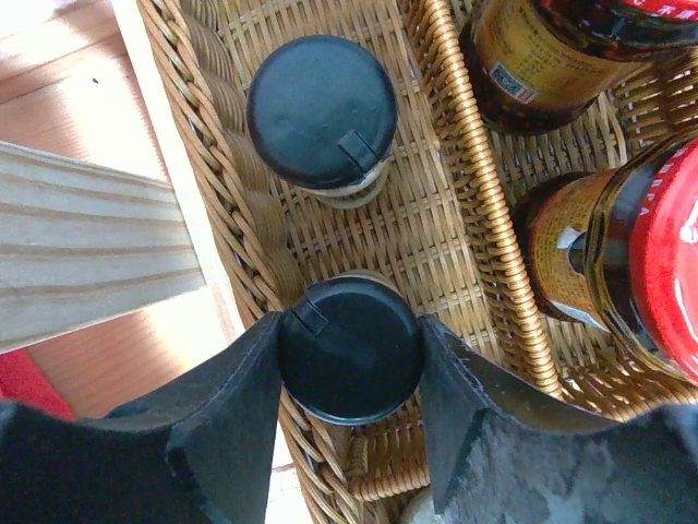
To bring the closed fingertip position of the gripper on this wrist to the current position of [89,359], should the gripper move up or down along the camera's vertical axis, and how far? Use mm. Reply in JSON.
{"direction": "down", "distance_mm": 31}

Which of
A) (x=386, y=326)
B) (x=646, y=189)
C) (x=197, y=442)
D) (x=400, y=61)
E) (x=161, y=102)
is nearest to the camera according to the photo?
(x=197, y=442)

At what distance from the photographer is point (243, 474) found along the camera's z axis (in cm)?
8.3

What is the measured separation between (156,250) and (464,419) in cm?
12.3

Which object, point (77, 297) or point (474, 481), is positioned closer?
point (474, 481)

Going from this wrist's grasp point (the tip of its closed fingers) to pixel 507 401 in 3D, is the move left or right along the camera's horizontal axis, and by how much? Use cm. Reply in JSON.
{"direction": "right", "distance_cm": 2.6}

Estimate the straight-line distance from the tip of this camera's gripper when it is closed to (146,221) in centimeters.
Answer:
7.8

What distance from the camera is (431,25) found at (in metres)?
0.174

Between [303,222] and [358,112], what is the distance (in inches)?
4.52

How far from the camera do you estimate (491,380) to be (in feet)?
0.294

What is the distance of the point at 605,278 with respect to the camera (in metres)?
0.117

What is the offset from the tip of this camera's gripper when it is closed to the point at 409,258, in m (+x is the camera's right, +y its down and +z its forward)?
(0.029, -0.021, 0.083)

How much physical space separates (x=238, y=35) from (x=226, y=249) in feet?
0.369

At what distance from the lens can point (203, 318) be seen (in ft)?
0.786

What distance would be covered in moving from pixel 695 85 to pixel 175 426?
0.209 metres

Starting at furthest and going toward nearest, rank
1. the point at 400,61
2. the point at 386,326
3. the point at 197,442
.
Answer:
the point at 400,61, the point at 386,326, the point at 197,442

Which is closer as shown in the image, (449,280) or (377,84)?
(377,84)

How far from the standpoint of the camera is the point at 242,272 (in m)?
0.182

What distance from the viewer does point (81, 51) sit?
220 millimetres

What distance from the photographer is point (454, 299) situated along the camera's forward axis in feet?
0.763

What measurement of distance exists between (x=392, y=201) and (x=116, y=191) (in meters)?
0.124

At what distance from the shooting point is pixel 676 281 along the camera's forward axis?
93 mm

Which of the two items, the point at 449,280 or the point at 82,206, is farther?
the point at 449,280

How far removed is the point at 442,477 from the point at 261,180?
6.27 inches

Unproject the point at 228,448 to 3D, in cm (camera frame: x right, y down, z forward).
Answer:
(-1.9, 2.9, 7.4)

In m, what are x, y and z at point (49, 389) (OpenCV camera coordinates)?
(-0.153, 0.065, 0.240)

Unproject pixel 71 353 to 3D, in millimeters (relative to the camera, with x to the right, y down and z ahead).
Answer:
(-144, 47, 244)
